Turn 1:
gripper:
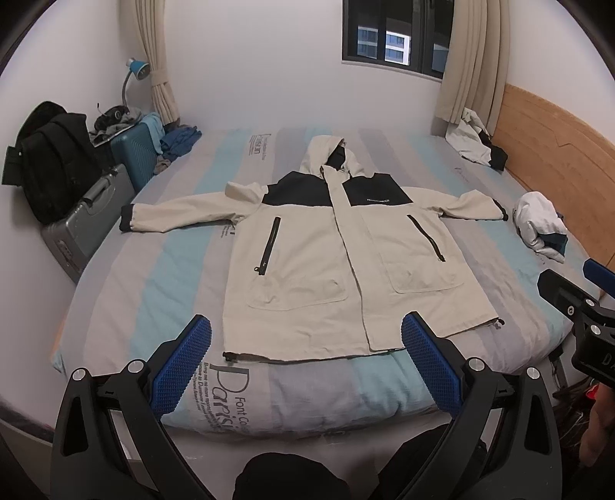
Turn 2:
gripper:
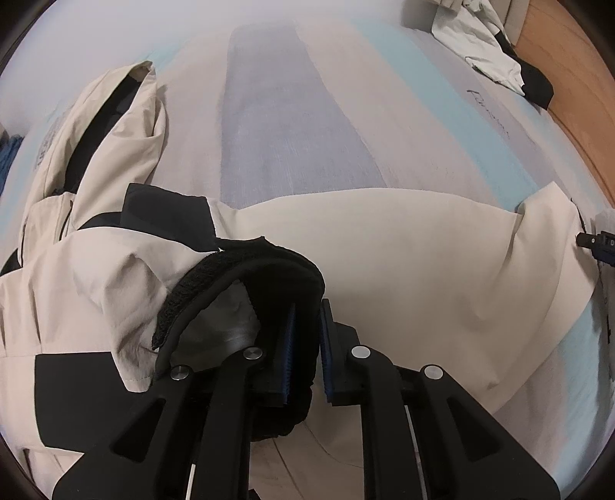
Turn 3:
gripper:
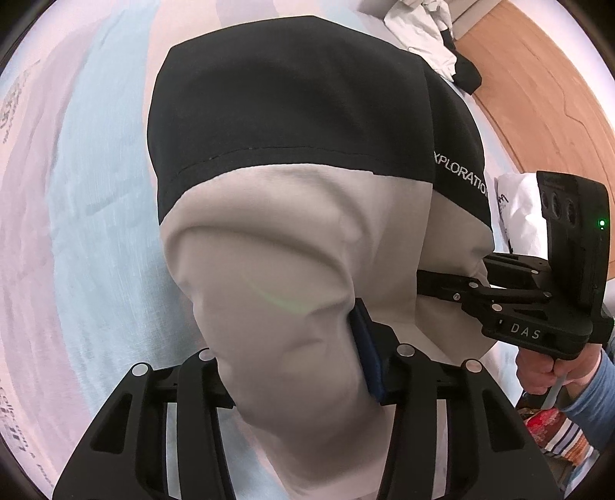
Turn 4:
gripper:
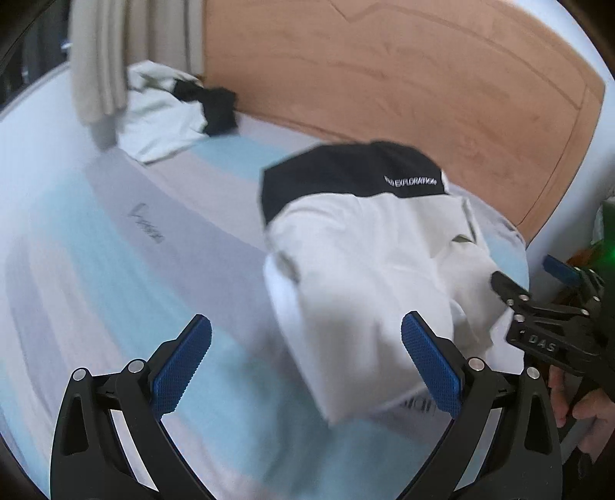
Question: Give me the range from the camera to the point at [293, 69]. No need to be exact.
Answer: About 532 mm from the camera.

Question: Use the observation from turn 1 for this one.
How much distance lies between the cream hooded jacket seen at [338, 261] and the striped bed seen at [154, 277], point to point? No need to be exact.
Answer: Around 446 mm, point to point.

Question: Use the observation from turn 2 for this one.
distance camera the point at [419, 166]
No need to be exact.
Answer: Somewhere near 209 mm.

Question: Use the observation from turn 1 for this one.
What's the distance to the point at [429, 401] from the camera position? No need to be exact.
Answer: Roughly 332 mm.

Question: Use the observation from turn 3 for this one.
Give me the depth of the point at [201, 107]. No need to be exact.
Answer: 68 mm or so.

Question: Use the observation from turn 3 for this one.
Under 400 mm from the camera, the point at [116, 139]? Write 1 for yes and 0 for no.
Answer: 1

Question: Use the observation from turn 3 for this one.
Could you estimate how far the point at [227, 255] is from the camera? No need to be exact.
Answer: 70 mm, roughly.

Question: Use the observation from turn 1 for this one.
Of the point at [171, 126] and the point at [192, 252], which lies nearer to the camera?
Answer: The point at [192, 252] is in front.

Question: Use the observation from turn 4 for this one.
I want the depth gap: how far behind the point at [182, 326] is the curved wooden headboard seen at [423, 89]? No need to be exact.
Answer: Around 94 mm deeper.

